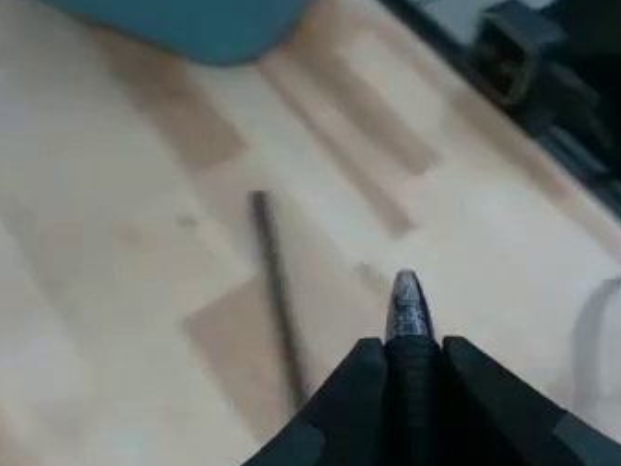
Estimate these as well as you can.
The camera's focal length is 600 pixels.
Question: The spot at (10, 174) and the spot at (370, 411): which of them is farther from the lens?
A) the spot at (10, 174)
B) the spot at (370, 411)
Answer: A)

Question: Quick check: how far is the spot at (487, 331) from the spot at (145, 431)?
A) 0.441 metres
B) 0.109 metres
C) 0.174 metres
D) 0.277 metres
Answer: C)

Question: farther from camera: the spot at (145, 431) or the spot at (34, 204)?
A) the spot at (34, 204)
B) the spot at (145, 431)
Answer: A)

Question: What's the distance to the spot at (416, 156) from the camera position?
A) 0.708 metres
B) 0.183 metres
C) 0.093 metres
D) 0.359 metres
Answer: D)

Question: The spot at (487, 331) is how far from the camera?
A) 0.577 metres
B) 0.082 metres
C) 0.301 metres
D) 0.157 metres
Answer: C)

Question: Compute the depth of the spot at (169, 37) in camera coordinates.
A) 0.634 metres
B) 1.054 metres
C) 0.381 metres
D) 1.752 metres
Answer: C)

